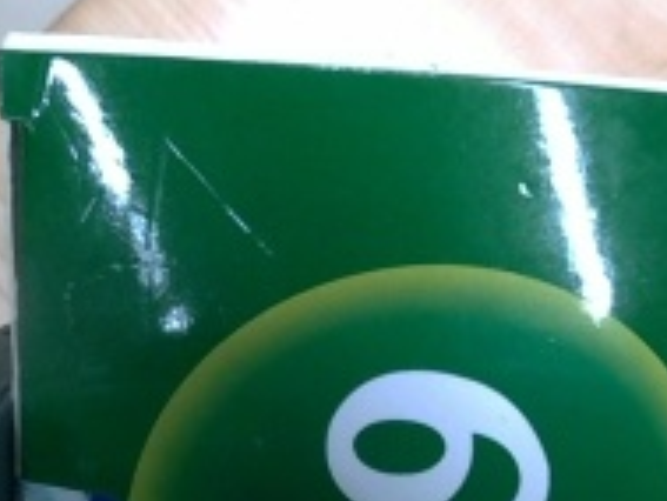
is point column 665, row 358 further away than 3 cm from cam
yes
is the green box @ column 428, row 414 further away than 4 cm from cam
yes
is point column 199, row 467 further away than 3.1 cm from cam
yes
